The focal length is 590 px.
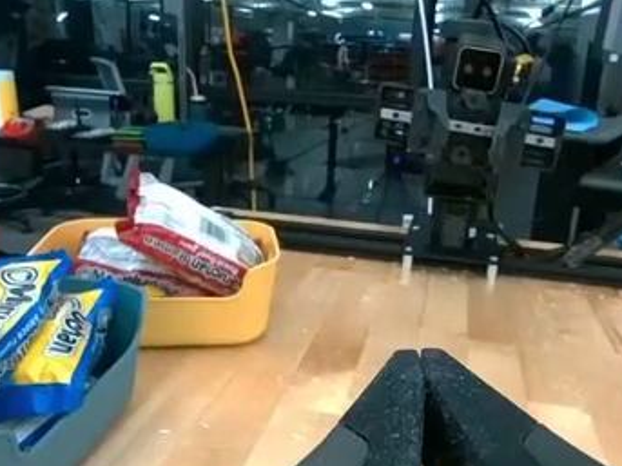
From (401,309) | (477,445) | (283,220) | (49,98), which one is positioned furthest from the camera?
(49,98)

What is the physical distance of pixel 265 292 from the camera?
20.26 inches

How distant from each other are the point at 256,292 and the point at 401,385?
42.5cm

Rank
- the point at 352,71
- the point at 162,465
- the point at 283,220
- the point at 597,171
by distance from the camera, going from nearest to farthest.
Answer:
the point at 162,465 < the point at 283,220 < the point at 597,171 < the point at 352,71

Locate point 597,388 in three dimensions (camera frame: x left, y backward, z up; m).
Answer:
(-0.244, -0.472, -0.133)

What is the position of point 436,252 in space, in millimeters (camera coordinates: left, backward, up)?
(-161, -741, -26)

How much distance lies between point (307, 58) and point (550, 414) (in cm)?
325.1

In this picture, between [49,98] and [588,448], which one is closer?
[588,448]

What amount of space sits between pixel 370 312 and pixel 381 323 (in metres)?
0.030

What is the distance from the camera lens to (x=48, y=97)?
2419 mm

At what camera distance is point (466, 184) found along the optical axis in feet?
2.346

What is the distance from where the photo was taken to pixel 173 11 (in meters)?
3.411

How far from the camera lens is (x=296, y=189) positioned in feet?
11.981

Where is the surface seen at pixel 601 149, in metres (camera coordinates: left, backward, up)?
(-0.559, -1.092, 0.160)

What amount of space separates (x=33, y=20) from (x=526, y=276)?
3.515 m

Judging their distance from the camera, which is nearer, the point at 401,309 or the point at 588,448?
the point at 588,448

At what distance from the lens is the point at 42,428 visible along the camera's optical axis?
33.7 cm

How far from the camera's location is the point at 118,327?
1.423 feet

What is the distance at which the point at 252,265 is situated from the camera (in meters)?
0.523

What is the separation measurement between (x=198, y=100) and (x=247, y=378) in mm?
2109

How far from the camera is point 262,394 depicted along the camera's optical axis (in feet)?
1.477

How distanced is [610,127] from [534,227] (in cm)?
29.3
